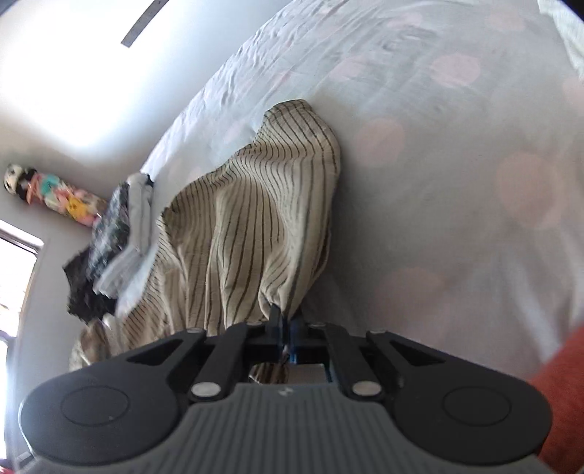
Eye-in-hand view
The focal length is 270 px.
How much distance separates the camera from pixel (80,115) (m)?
1.43 meters
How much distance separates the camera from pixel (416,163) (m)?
0.24 meters
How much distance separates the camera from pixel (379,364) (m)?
0.07 meters
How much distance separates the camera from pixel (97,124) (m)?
1.54 meters
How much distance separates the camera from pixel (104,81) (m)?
1.35 meters
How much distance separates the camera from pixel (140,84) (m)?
1.48 meters
